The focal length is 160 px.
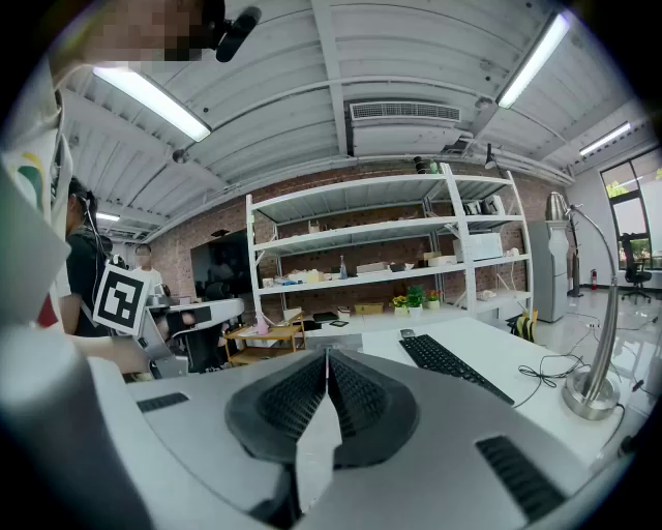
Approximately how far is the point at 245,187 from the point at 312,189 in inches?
54.86

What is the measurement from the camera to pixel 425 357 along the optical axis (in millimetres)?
421

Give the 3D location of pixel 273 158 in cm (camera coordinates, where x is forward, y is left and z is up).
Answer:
(199.1, 81.2, 170.1)

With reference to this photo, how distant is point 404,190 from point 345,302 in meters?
1.469

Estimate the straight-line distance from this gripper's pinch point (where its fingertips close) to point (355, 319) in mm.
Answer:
1514

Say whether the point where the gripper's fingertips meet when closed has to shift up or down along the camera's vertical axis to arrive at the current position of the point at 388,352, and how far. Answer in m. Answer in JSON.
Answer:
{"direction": "down", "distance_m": 0.253}

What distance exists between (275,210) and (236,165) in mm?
1267

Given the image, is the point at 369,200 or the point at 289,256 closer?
the point at 369,200

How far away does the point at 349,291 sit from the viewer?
193.3 centimetres

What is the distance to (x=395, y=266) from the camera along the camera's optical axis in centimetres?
134.5

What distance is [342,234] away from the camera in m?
1.296

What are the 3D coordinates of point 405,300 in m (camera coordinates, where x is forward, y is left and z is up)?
(1.388, -0.743, -0.272)

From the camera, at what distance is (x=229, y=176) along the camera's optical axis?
2088 mm

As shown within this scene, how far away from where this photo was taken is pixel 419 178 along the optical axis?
1188 millimetres

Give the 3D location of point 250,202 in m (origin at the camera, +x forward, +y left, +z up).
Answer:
(1.429, 0.782, 0.710)

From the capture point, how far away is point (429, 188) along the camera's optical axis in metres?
1.424

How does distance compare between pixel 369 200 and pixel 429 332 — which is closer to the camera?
pixel 429 332

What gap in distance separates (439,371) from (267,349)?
144.9 centimetres

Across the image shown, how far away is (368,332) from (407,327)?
0.569m

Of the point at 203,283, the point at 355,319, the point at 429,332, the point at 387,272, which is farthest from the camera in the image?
the point at 203,283

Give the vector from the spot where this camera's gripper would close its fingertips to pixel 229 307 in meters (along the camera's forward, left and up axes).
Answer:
(0.101, 0.139, 0.000)

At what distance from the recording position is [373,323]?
1.348 meters

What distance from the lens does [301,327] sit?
1.304 meters

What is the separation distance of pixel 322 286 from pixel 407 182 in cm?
127.4

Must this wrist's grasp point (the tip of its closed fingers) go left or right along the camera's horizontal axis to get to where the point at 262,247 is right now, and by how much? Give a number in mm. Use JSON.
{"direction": "left", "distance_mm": 606}

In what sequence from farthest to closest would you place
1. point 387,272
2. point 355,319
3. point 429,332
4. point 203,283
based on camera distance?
point 203,283 > point 355,319 > point 387,272 > point 429,332
